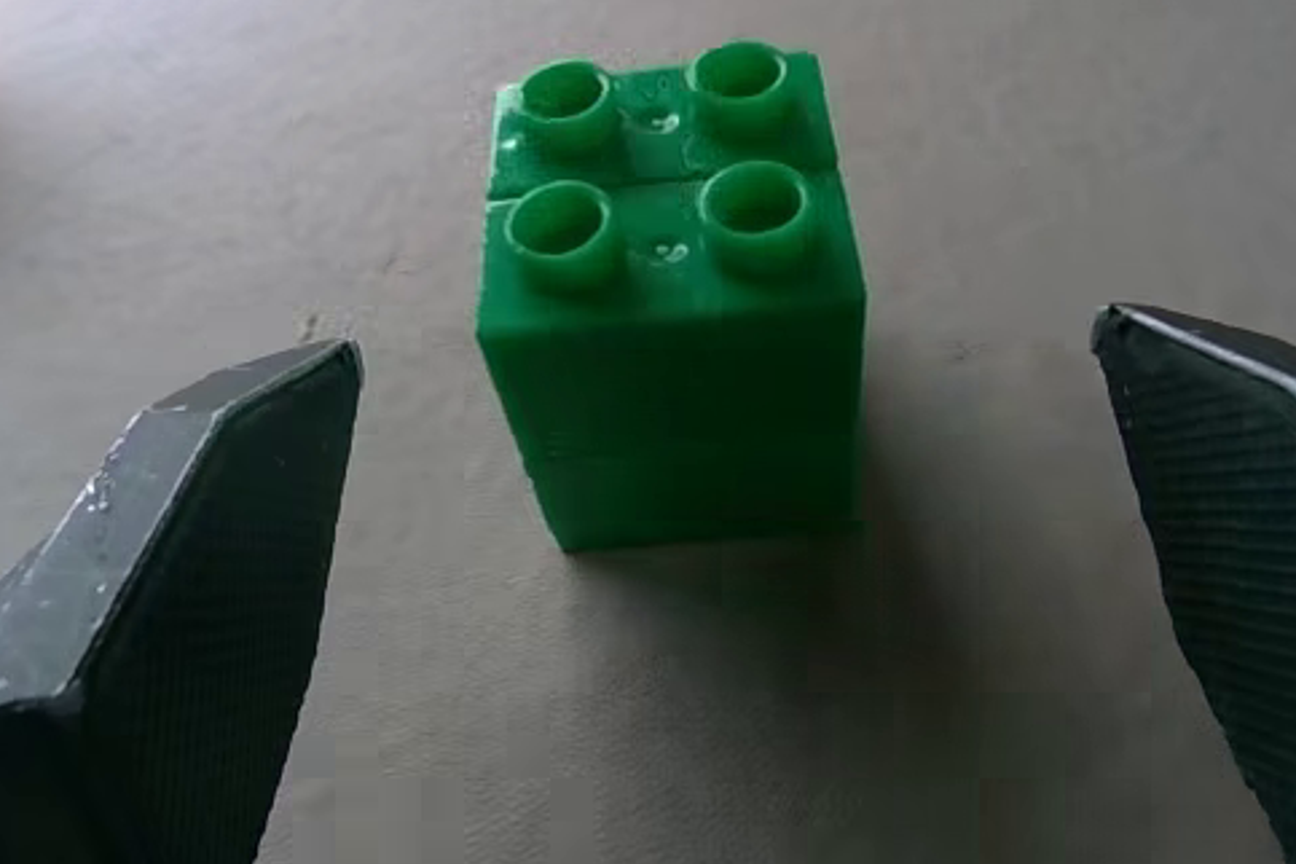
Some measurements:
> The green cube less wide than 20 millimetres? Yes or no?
no
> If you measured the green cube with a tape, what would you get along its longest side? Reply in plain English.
50 millimetres.
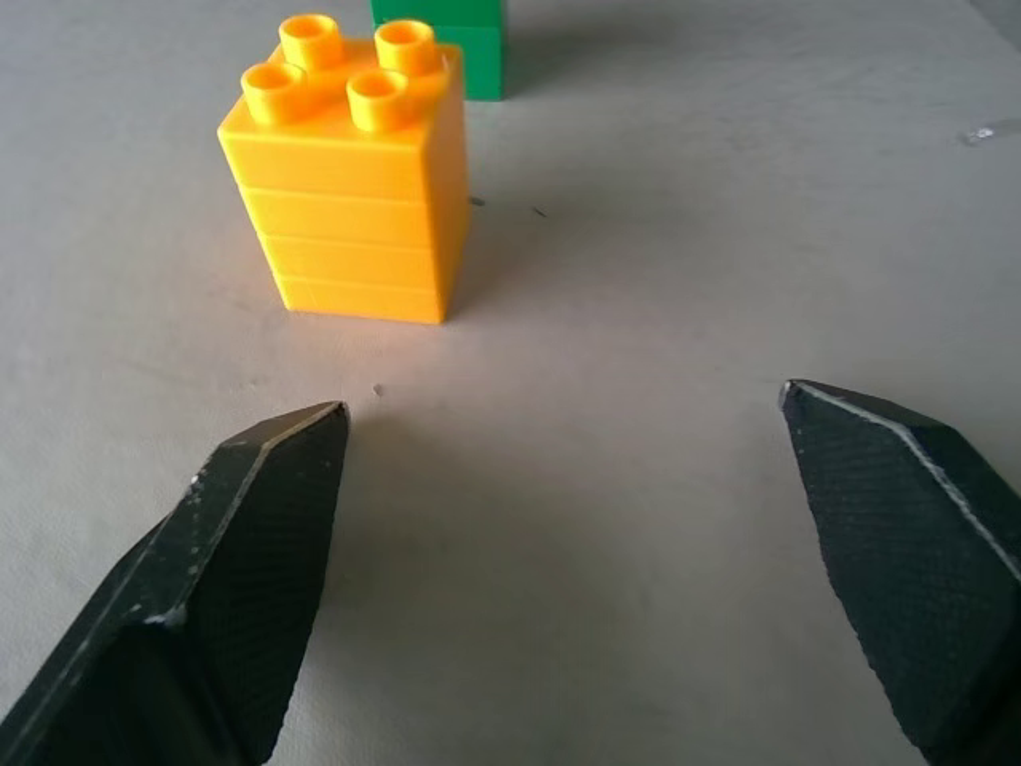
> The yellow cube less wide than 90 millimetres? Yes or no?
yes
